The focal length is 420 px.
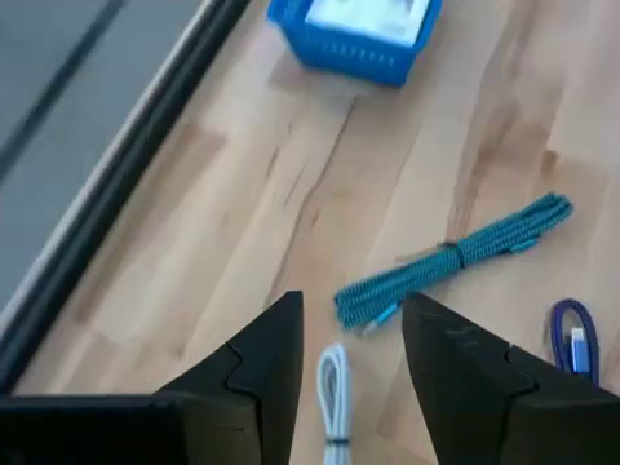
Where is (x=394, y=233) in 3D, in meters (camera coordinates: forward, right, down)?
(0.296, 0.060, 0.000)

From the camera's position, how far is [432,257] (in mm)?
274

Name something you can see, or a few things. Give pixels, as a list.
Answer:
- teal braided cable (455, 253)
- purple cable (574, 339)

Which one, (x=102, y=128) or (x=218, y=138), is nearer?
(x=218, y=138)

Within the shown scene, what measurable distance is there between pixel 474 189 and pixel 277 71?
0.188 metres

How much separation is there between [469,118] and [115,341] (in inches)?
12.13

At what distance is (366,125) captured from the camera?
32.8 cm

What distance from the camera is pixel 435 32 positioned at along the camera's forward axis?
350mm

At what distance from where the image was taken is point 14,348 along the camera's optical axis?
0.959 feet

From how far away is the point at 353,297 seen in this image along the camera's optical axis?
274 mm

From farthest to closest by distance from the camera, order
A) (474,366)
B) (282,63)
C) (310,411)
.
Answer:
(282,63)
(310,411)
(474,366)

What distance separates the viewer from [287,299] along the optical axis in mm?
101

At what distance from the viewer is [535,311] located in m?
0.267

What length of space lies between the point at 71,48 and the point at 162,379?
5.732 ft

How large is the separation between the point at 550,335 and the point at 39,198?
154.2cm

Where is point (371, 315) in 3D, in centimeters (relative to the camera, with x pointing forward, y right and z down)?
(26.9, 4.0, 5.4)

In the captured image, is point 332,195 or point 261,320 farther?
point 332,195

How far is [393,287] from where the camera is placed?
0.269 m
